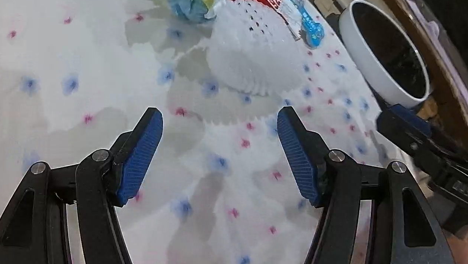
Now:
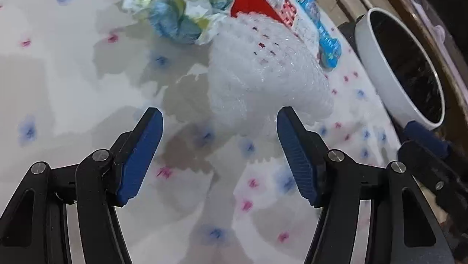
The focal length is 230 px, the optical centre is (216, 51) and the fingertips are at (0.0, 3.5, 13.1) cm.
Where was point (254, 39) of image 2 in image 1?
[246, 18]
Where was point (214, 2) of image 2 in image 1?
out of view
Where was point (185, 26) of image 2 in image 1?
[196, 6]
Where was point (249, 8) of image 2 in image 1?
out of view
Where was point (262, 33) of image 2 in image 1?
[253, 13]
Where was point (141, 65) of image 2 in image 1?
[162, 37]
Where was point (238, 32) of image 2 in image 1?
[234, 12]
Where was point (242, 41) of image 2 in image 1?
[237, 19]
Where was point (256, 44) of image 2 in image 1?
[248, 22]
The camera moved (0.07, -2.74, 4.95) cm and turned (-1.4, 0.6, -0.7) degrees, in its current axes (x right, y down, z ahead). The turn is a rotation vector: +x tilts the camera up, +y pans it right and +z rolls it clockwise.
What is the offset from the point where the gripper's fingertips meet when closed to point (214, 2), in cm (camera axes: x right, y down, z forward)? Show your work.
Same point in image 1: out of view, so can't triangulate
Depth: about 13.6 cm
Right of the camera = (x - centre x) * depth / focal length = (214 - 216) * 13.6 / 230 = -0.1 cm
Down from the camera = (y - centre y) * depth / focal length = (2 - 51) * 13.6 / 230 = -2.9 cm
Offset = (right, down, depth) - fingertips = (-0.1, -2.9, 13.6) - (0.0, 3.5, 13.1) = (-0.1, -6.4, 0.5) cm
Would the fingertips close on that exact spot? no
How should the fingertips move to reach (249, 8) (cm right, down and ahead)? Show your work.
Same point in image 1: out of view, so can't triangulate
Depth: about 15.0 cm
Right of the camera = (x - centre x) * depth / focal length = (249 - 216) * 15.0 / 230 = 2.2 cm
Down from the camera = (y - centre y) * depth / focal length = (8 - 51) * 15.0 / 230 = -2.8 cm
Offset = (right, down, depth) - fingertips = (2.2, -2.8, 15.0) - (0.0, 3.5, 13.1) = (2.2, -6.3, 1.9) cm
Would the fingertips close on that exact spot? no
